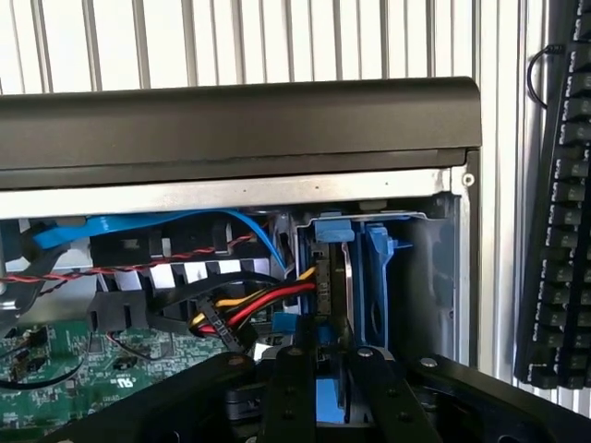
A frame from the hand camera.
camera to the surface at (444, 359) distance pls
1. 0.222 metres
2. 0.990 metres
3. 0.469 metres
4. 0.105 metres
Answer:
4.
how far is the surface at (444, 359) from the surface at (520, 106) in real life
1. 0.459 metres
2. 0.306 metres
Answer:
2.
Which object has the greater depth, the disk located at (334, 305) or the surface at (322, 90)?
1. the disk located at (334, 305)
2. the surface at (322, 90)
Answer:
1.
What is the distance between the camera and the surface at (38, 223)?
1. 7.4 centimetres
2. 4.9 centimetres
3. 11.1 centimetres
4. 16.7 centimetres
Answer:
4.
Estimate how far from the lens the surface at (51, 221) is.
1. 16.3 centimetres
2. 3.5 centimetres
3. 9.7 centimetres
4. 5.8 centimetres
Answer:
1.
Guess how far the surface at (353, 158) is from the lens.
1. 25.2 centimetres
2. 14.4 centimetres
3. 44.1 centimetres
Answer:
2.
